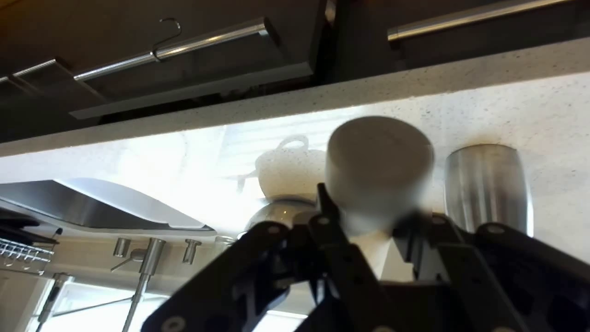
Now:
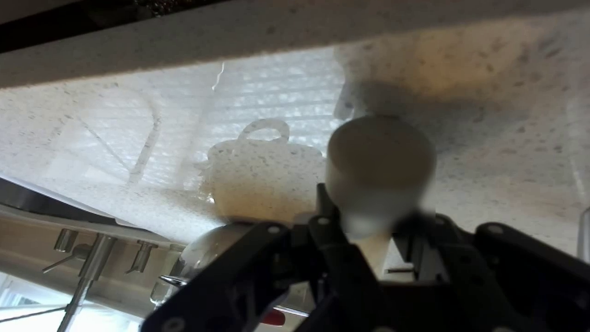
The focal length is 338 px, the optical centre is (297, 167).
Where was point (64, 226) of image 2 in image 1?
[122, 235]
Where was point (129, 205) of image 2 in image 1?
[202, 200]
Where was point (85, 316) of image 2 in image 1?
[146, 304]
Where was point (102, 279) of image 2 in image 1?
[156, 276]
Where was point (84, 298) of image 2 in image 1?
[145, 289]
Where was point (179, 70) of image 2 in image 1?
[272, 122]
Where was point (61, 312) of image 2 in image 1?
[128, 302]
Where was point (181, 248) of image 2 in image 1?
[224, 239]
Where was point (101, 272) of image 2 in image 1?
[156, 268]
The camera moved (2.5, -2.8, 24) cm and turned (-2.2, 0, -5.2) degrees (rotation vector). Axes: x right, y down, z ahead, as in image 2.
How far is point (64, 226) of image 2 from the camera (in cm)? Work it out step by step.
In image 1: (122, 235)
Lens distortion: small
Without the rotation = (122, 235) rotated by (2.2, 0, 5.2) degrees = (118, 206)
Shift in x = 118 − 64 = 54 px
Pixels from centre = 118 − 297 = -179 px
Depth = (focal length × move right − pixels from centre × move ahead) / shift = (338 × 2.5 − (-179) × 24) / 54 = (845 − (-4296)) / 54 = 5141 / 54 = 95.2 cm
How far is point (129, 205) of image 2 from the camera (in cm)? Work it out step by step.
In image 1: (202, 200)
Lens distortion: small
Without the rotation = (202, 200) rotated by (2.2, 0, 5.2) degrees = (200, 178)
Shift in x = 200 − 129 = 71 px
Pixels from centre = 200 − 297 = -97 px
Depth = (focal length × move right − pixels from centre × move ahead) / shift = (338 × 2.5 − (-97) × 24) / 71 = (845 − (-2328)) / 71 = 3173 / 71 = 44.7 cm
